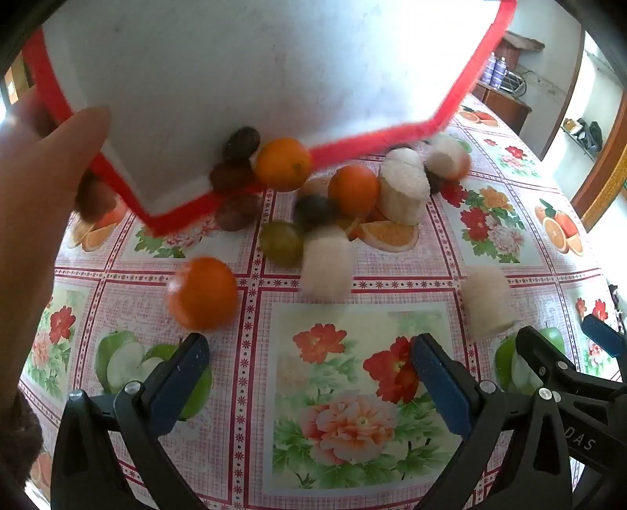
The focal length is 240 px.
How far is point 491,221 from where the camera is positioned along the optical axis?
15.8 cm

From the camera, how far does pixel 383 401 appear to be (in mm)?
97

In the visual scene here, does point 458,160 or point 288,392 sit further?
point 458,160

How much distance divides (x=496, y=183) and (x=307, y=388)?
0.839 ft

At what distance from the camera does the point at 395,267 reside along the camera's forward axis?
0.136 m

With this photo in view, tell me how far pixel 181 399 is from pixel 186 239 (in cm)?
10.5

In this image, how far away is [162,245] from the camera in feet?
0.471

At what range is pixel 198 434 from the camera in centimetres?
8.5

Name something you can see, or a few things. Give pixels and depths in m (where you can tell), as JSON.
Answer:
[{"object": "green plum", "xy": [281, 243], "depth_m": 0.121}, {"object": "white tray", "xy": [242, 78]}]

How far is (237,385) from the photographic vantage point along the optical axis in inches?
3.96

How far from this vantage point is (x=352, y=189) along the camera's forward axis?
13.3 centimetres

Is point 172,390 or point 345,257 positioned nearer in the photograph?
point 172,390

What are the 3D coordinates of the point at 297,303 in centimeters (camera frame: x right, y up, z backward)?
(-0.7, -1.9, -12.4)

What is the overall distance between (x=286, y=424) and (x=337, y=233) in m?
0.095

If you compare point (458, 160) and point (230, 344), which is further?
point (458, 160)

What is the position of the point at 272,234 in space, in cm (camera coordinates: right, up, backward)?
(-2.0, 1.6, -12.2)

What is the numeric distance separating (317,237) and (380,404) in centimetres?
8.7

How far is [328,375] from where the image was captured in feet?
0.342
